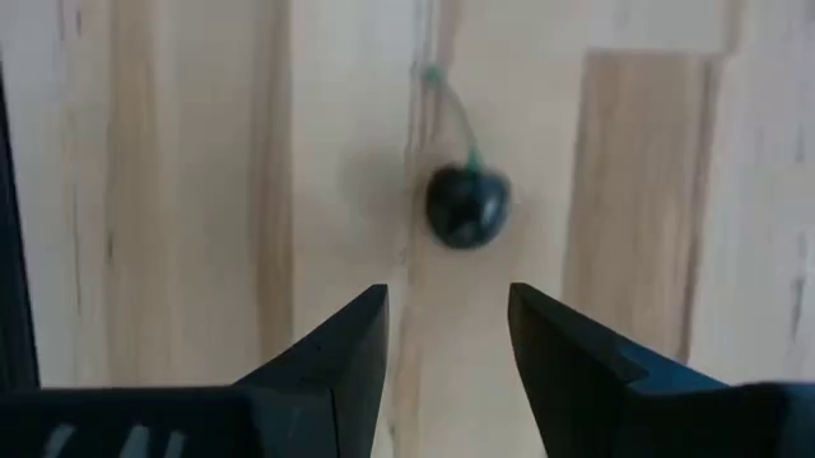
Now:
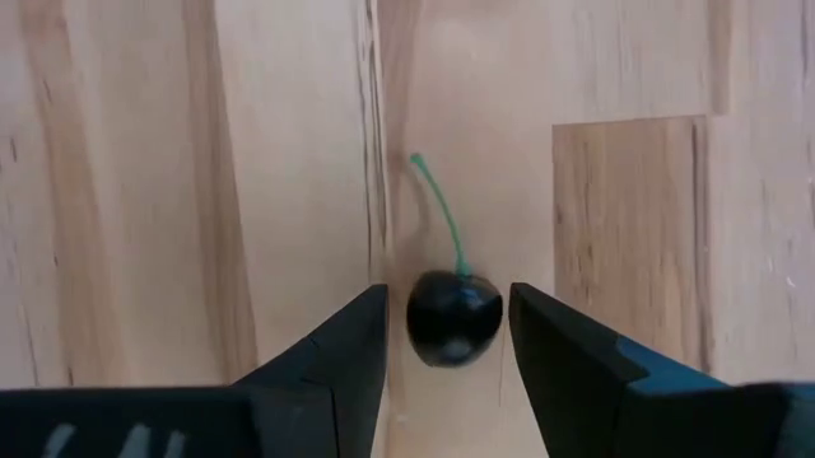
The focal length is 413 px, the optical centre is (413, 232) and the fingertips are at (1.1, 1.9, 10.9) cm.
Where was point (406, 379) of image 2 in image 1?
[424, 261]
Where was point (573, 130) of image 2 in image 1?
[605, 56]
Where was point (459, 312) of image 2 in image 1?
[474, 201]
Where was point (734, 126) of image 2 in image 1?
[742, 66]
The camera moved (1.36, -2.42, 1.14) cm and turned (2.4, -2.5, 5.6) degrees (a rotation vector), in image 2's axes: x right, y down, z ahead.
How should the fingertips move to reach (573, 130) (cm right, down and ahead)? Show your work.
Same point in image 1: (605, 56)
Lens distortion: small
Without the rotation = (605, 56) rotated by (-2.4, 2.5, -5.6) degrees = (606, 54)
Shift in y = 54 − 130 = -76 px
Pixels from centre = 54 − 232 = -178 px
Depth = (focal length × move down − pixels from centre × move ahead) ÷ shift = (413 × (-2.42) − (-178) × 1.14) ÷ (-76) = (-999.46 − (-202.92)) ÷ (-76) = -796.54 ÷ (-76) = 10.5 cm
Right of the camera = (x − centre x) × depth ÷ focal length = (573 − 413) × 10.5 ÷ 413 = 4.1 cm
Down from the camera = (y − centre y) × depth ÷ focal length = (130 − 232) × 10.5 ÷ 413 = -2.6 cm
From the fingertips = (right, down, depth) − fingertips = (4.1, -2.6, 10.5) − (1.1, 1.9, 10.9) = (3.0, -4.5, -0.4) cm
Between the fingers? no
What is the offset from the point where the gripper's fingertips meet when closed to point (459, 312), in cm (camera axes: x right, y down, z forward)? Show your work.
Same point in image 1: (474, 201)
Lens distortion: small
Without the rotation = (474, 201) rotated by (-2.4, 2.5, -5.6) degrees = (490, 211)
Shift in y = 211 − 312 = -101 px
Pixels from centre = 211 − 232 = -21 px
Depth = (focal length × move down − pixels from centre × move ahead) ÷ shift = (413 × (-2.42) − (-21) × 1.14) ÷ (-101) = (-999.46 − (-23.94)) ÷ (-101) = -975.52 ÷ (-101) = 9.7 cm
Right of the camera = (x − centre x) × depth ÷ focal length = (459 − 413) × 9.7 ÷ 413 = 1.1 cm
Down from the camera = (y − centre y) × depth ÷ focal length = (312 − 232) × 9.7 ÷ 413 = 1.9 cm
From the fingertips = (right, down, depth) − fingertips = (1.1, 1.9, 9.7) − (1.1, 1.9, 10.9) = (0.0, 0.0, -1.2) cm
Between the fingers? yes
